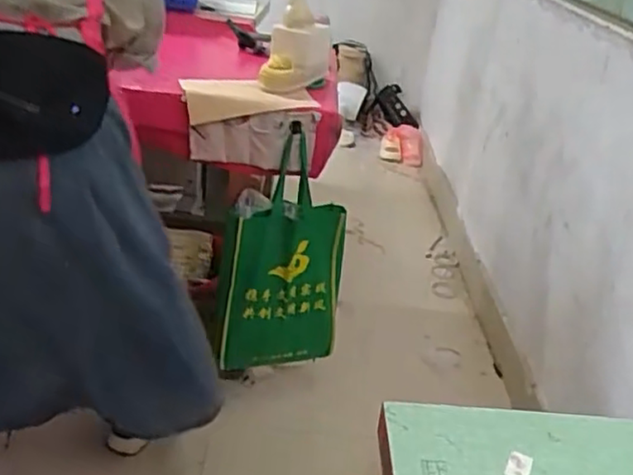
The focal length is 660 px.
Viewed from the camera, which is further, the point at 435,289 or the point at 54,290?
the point at 435,289

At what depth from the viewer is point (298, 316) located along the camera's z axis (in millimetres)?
1584

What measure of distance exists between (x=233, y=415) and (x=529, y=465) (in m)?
1.19

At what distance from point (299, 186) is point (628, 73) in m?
0.74

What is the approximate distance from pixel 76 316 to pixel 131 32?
48.2 centimetres

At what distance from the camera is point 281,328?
1.59 metres

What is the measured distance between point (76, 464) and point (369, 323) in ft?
3.04

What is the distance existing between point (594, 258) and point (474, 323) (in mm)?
734

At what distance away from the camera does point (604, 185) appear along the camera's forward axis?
148.4 centimetres

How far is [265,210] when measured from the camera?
4.850 ft

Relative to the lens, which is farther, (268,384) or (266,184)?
(268,384)

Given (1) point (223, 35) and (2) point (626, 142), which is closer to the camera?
(2) point (626, 142)

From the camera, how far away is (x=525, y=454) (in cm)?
59.5

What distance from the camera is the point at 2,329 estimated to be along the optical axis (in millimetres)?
1175

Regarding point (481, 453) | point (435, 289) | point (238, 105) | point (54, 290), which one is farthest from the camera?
point (435, 289)

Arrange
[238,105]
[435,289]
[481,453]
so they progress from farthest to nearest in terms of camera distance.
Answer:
[435,289] → [238,105] → [481,453]

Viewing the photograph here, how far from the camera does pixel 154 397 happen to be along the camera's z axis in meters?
1.22

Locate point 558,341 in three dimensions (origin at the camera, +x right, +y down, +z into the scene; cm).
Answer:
(59.0, 25.4, 161.0)

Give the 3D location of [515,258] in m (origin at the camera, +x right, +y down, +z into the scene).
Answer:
(0.594, 0.063, 1.961)

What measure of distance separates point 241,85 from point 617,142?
0.83 metres

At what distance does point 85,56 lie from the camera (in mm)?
915

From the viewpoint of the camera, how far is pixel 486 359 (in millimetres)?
1959

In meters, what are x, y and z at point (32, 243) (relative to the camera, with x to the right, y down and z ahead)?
(-0.439, 0.010, 1.018)
